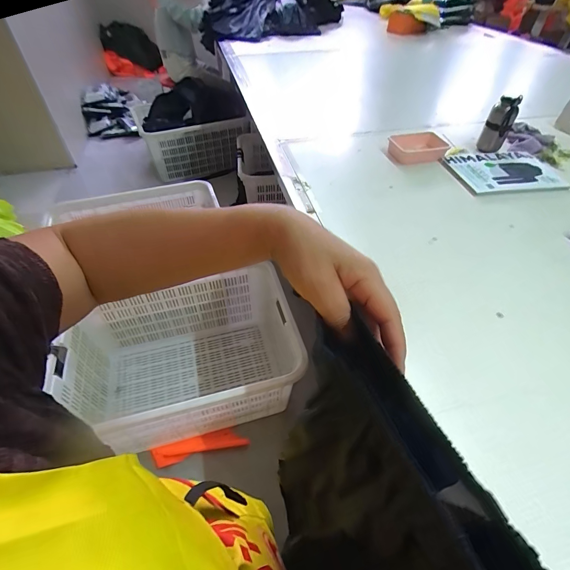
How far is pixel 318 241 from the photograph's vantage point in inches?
8.97

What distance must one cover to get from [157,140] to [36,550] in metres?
2.206

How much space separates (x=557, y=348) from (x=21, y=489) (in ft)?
2.481

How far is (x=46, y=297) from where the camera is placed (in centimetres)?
23.1

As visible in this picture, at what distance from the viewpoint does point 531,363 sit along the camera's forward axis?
0.570 metres

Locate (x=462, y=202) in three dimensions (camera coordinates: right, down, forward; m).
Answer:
(0.490, -0.228, 0.896)

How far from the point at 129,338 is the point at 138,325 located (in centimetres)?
8.3

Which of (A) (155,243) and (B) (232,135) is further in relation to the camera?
(B) (232,135)

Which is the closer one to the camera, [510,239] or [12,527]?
[12,527]

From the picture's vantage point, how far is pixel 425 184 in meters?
0.963

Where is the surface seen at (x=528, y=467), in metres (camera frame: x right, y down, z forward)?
(0.351, 0.263, 0.465)

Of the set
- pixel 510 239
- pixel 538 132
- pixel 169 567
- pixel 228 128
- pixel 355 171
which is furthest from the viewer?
pixel 228 128

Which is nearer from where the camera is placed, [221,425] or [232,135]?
[221,425]

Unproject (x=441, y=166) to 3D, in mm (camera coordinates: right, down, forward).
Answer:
(498, -380, 1033)

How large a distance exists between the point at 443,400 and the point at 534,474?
0.143 metres

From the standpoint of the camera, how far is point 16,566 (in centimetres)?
13.5

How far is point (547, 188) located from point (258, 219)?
1062 millimetres

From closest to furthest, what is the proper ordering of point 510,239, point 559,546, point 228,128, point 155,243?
point 155,243 → point 559,546 → point 510,239 → point 228,128

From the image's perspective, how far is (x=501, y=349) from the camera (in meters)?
0.591

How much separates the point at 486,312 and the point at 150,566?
673mm

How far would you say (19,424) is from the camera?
0.595 ft

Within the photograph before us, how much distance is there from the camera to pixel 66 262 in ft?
0.866

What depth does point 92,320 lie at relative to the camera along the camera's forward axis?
1248 millimetres
